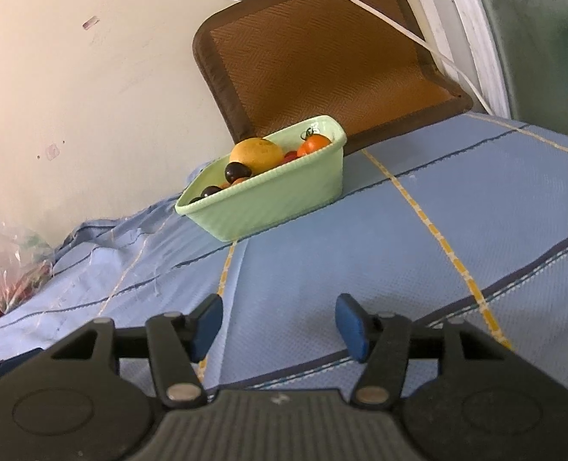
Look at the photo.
> What is the distance between the camera and the spot at pixel (74, 262)?
(A) 34 cm
(B) 49 cm
(B)
> the depth at the bowl seen at (277, 203)?
(A) 27 cm
(B) 12 cm
(C) 18 cm
(D) 8 cm
(A)
> What distance separates the bowl seen at (277, 203) from the brown mat seen at (328, 58)?
(A) 6 cm
(B) 18 cm
(C) 31 cm
(D) 11 cm
(C)
> The spot at pixel (107, 47) vs the spot at pixel (486, 119): is the first one farther from the camera?
(A) Yes
(B) No
(A)
